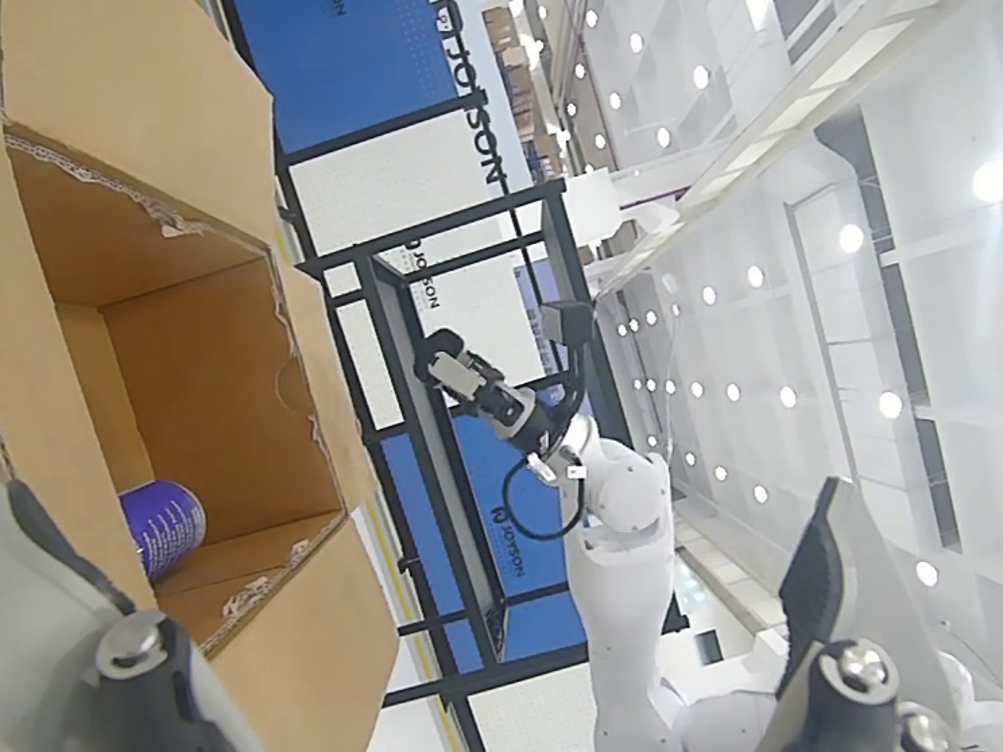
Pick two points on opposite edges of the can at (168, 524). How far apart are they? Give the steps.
True span ≈ 5.9 cm
Edges: (152, 481), (181, 560)
Span in pixels = √((181 - 152)² + (560 - 481)²) = 84 px
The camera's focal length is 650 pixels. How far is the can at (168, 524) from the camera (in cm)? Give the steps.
Distance from the camera = focal length · true span / span in pixels = 650 · 5.9 / 84 = 45.7 cm
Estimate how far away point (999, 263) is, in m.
3.189
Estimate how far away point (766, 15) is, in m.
4.164
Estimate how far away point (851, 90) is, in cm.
376.6
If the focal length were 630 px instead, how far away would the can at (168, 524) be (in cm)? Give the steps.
Distance from the camera = focal length · true span / span in pixels = 630 · 5.9 / 84 = 44.2 cm
